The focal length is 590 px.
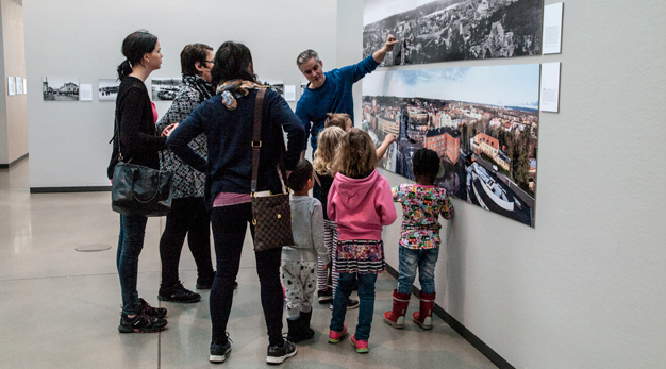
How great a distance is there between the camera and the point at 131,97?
3.92m

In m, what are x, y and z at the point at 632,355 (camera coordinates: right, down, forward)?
(1.29, 0.74, 2.54)

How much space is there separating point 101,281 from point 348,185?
3.00 m

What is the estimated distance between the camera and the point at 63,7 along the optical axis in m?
10.2

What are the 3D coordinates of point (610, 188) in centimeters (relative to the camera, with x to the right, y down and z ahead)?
(125, 2, 266)

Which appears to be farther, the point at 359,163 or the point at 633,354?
the point at 359,163

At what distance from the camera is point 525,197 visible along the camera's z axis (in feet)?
10.7

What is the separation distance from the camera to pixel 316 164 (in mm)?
4516

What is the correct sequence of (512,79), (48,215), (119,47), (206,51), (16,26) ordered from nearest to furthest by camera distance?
(512,79) < (206,51) < (48,215) < (119,47) < (16,26)

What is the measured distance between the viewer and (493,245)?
3.69 meters

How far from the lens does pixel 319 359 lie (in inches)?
152

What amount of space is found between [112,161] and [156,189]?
40 centimetres

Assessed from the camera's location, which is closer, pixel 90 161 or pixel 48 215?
pixel 48 215

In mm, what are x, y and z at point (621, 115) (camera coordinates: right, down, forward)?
(1266, -303, 2582)

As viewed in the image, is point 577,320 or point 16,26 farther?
point 16,26

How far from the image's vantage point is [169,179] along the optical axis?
401 centimetres

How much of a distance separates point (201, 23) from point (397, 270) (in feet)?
22.9

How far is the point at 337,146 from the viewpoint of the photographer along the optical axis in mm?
4270

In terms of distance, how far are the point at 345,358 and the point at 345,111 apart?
2257mm

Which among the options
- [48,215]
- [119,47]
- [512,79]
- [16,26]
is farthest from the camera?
[16,26]

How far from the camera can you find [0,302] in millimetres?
4910

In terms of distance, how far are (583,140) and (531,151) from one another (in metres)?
0.39

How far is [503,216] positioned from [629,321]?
3.58ft
